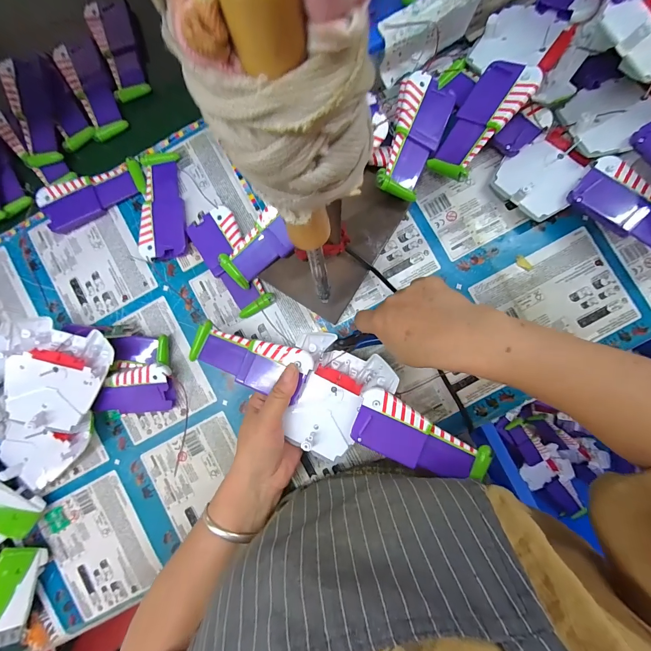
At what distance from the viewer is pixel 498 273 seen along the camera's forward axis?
1.107 ft

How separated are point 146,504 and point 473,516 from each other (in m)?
0.34

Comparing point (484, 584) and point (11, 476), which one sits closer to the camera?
point (484, 584)

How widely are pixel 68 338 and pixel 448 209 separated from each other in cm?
42.7

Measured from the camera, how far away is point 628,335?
32.2 cm

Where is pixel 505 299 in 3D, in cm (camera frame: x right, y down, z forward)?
(18.9, -2.7, 33.5)

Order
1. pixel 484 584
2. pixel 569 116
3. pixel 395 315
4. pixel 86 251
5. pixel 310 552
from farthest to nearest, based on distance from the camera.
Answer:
1. pixel 86 251
2. pixel 569 116
3. pixel 395 315
4. pixel 310 552
5. pixel 484 584

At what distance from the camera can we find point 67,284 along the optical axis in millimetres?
370

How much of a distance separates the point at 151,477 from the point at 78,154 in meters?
0.39

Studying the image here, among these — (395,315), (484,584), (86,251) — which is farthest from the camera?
(86,251)

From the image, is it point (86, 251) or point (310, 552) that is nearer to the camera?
point (310, 552)

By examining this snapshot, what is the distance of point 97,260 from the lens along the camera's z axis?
1.216ft

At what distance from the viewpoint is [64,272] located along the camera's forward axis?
370mm

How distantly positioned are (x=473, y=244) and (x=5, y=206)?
535 mm

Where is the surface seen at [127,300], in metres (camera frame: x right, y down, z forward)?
(-0.228, -0.029, 0.367)

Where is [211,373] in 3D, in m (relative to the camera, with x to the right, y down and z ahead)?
(-0.128, 0.054, 0.359)

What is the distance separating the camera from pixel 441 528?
209mm

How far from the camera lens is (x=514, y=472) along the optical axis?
50.0 cm

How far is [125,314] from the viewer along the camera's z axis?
0.37 meters

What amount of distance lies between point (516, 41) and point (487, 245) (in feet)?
0.66

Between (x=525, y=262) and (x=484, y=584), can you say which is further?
(x=525, y=262)

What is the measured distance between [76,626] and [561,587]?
1.604 ft

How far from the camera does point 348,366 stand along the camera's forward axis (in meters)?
0.32
